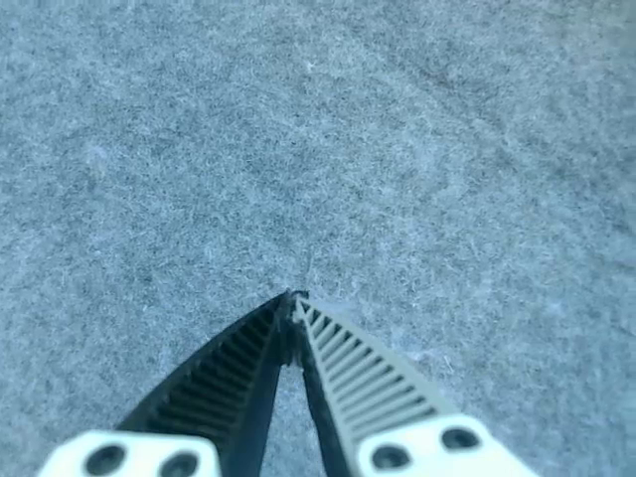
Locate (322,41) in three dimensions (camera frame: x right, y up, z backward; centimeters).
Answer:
(0.2, 8.8, -20.1)

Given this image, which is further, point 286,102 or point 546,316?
point 286,102

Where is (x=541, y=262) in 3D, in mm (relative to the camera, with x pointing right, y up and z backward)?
(90, -10, -180)

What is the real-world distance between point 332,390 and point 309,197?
0.108m

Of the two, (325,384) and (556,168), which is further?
(556,168)

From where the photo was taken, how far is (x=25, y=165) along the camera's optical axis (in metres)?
0.197

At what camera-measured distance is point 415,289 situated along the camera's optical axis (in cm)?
18.1

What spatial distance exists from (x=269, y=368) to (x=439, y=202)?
10.9cm

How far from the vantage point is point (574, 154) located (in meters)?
0.187

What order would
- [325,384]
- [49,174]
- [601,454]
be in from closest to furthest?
[325,384]
[601,454]
[49,174]

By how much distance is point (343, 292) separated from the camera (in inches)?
7.16

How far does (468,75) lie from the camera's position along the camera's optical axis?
0.195 meters

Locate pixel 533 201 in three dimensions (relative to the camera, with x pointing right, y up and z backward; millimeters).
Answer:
(88, 15, -185)

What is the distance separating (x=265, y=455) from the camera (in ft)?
0.563

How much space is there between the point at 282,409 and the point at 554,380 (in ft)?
0.345

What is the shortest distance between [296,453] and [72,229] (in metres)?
0.130

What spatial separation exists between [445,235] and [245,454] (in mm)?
126

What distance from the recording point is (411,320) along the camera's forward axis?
0.179 meters

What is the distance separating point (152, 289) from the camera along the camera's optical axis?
185mm

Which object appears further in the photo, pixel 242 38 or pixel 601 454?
pixel 242 38

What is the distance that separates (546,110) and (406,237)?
3.18 inches

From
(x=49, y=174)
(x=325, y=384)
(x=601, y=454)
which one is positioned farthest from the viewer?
(x=49, y=174)

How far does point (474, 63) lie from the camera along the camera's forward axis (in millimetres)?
196
